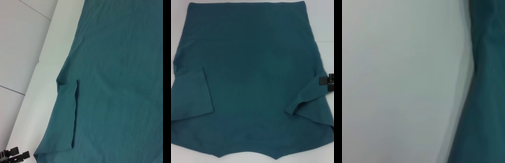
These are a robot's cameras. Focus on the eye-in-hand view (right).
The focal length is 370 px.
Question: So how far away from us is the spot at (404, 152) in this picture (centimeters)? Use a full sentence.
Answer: In this image, the depth of the spot at (404, 152) is roughly 21.8 cm.

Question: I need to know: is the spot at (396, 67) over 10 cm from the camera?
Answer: Yes.

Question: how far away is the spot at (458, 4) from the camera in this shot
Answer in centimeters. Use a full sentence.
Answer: Relative to the camera, the spot at (458, 4) sits at a depth of 32.5 cm.

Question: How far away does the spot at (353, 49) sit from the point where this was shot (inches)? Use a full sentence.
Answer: The distance between the lens and the spot at (353, 49) is 8.6 in.

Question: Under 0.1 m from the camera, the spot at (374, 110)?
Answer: No.

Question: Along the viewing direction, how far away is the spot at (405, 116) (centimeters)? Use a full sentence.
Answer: The depth of the spot at (405, 116) is 22.9 cm.

